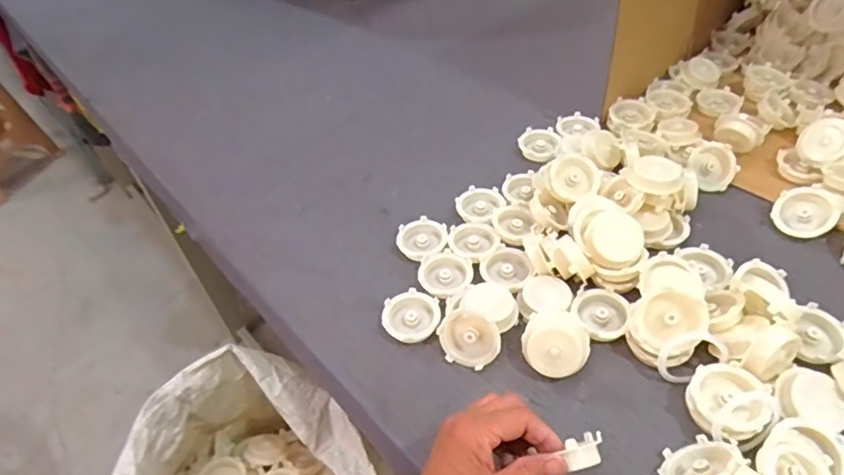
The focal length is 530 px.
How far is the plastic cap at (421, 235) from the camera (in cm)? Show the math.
Opposite edges: (396, 238), (447, 238)
Real span: about 6.0 cm
Span in pixels = 447 - 396 = 51 px
Depth = focal length * real span / span in pixels = 530 * 6.0 / 51 = 62.4 cm
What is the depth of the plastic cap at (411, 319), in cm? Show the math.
Opposite edges: (381, 315), (441, 315)
Real span: about 6.1 cm
Span in pixels = 441 - 381 = 60 px
Depth = focal length * real span / span in pixels = 530 * 6.1 / 60 = 53.9 cm
